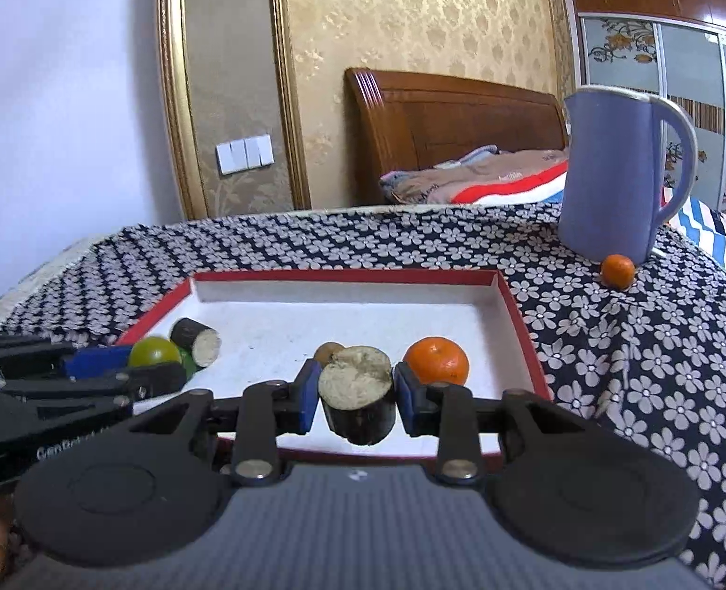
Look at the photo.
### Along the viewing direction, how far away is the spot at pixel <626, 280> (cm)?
The spot at pixel <626, 280> sits 31.4 centimeters from the camera.

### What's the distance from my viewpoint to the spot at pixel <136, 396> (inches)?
The range from the camera to the spot at pixel <136, 396> is 5.2 inches.

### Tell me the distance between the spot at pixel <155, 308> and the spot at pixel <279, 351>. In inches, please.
As the crow flies, the spot at pixel <155, 308> to the spot at pixel <279, 351> is 5.3 inches.

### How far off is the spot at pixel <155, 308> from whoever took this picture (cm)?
The spot at pixel <155, 308> appears at a camera distance of 29.7 centimeters.

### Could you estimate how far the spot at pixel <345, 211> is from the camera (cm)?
In this image, the depth of the spot at pixel <345, 211> is roughly 59.4 centimeters.

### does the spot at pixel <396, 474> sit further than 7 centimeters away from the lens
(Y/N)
N

